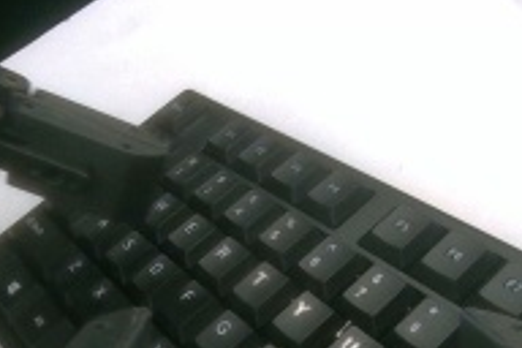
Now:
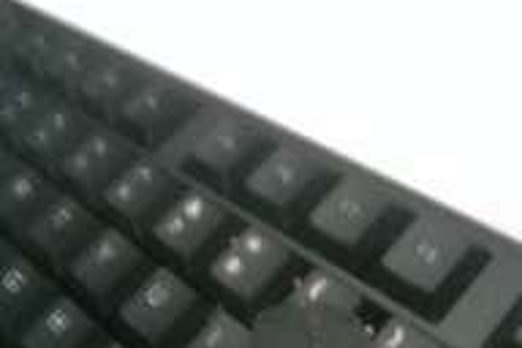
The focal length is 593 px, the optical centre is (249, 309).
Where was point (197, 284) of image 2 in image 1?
[382, 339]
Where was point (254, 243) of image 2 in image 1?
[433, 310]
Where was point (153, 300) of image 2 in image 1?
out of view
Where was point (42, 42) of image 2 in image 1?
[234, 135]
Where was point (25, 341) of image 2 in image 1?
out of view
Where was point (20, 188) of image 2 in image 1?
[221, 252]
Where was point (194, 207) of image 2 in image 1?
[378, 279]
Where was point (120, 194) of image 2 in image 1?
[312, 262]
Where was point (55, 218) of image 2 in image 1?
[257, 280]
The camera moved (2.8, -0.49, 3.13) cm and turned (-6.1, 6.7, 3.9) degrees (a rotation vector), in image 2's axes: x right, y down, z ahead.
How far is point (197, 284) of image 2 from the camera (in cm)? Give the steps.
Match in image 1: (382, 339)
Lens distortion: small
Corrected for the turn = (382, 339) rotated by (6.1, -6.7, -3.9) degrees = (310, 269)
Parallax in x = 310 - 197 = 113 px
Pixels from centre = 310 - 249 = 61 px
Depth = (focal length · move right - pixels from centre · move ahead) / parallax = (593 · 2.8 - 61 · 3.13) / 113 = (1660.4 - 190.93) / 113 = 1469.47 / 113 = 13.0 cm
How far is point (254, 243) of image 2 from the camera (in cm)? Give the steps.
Match in image 1: (433, 310)
Lens distortion: small
Corrected for the turn = (433, 310) rotated by (6.1, -6.7, -3.9) degrees = (358, 238)
Parallax in x = 358 - 254 = 104 px
Pixels from centre = 358 - 249 = 109 px
Depth = (focal length · move right - pixels from centre · move ahead) / parallax = (593 · 2.8 - 109 · 3.13) / 104 = (1660.4 - 341.17) / 104 = 1319.23 / 104 = 12.7 cm
